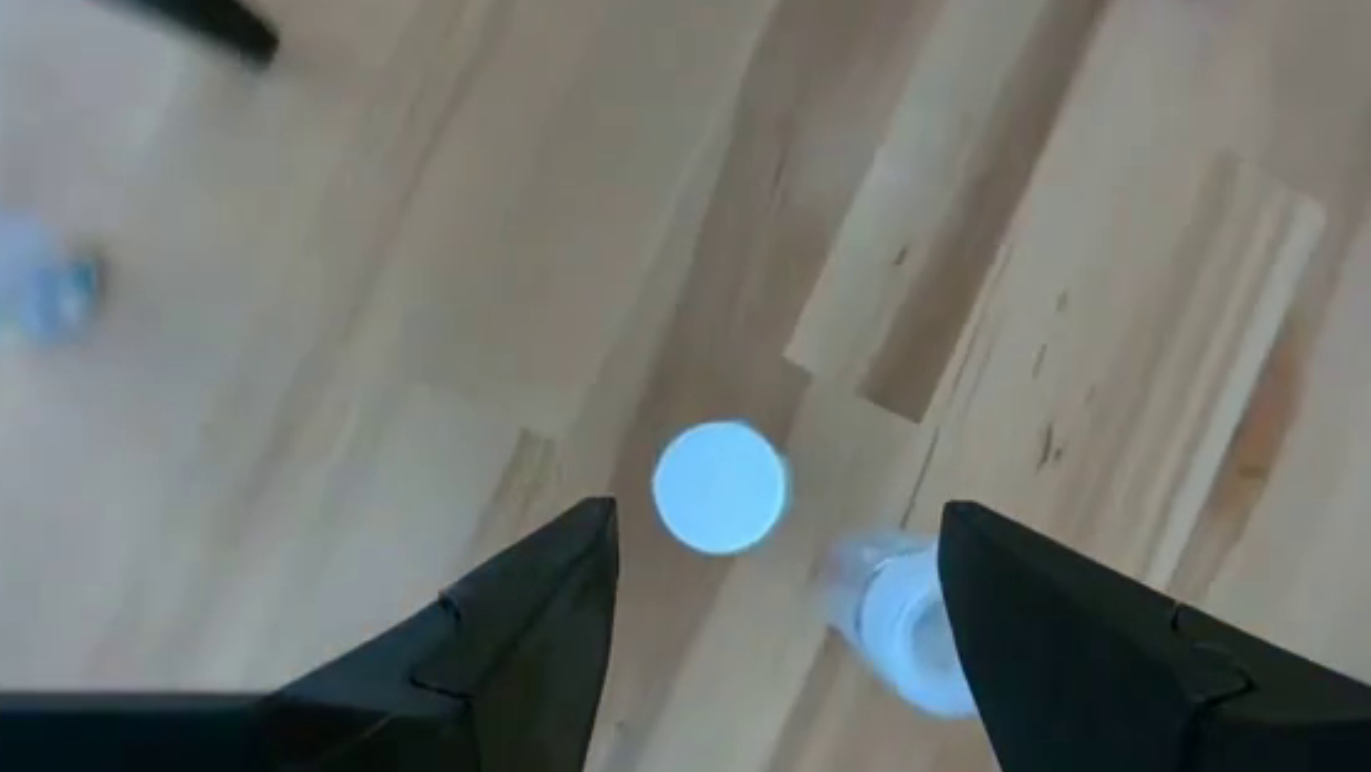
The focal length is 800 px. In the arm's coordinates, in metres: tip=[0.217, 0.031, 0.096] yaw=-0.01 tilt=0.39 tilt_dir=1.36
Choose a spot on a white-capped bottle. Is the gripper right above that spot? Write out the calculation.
White-capped bottle: pixel (721, 486)
Spot straight below the gripper: (751, 503)
Gap right in the picture ≈ -0.006 m
Gap up in the picture ≈ 0.004 m
Picture right, in the arm's axes = (cos(yaw), sin(yaw)) = (cos(-0.01), sin(-0.01)) = (1.000, -0.010)
Picture up, in the arm's axes = (-sin(yaw), cos(yaw)) = (0.010, 1.000)
Move = gap right × picture right + gap up × picture up = -0.006 × (1.000, -0.010) + 0.004 × (0.010, 1.000) = (-0.006, 0.004) m
Goal = tip + move = (0.217, 0.031) + (-0.006, 0.004) = (0.211, 0.035) m
Length of the move = √((-0.006)² + 0.004²) = 0.007 m
Lined up (within 0.02 m)? 0.007 < 0.02, so yes
